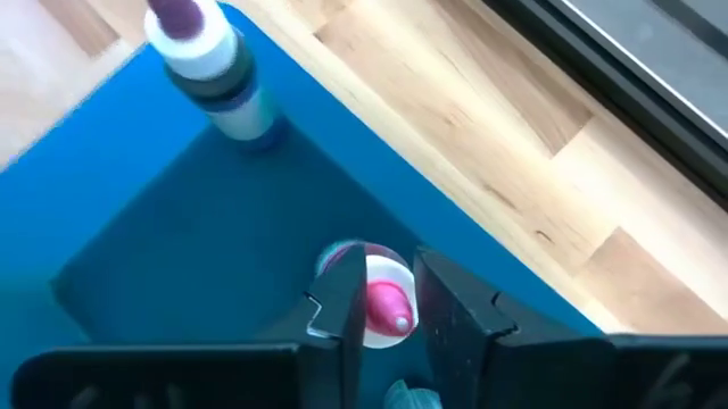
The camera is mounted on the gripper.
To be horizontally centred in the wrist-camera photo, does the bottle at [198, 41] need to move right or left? Right.
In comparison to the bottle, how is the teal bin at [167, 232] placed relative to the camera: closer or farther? Farther.
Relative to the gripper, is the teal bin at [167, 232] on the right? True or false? False.
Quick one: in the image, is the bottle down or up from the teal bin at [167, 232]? Up.
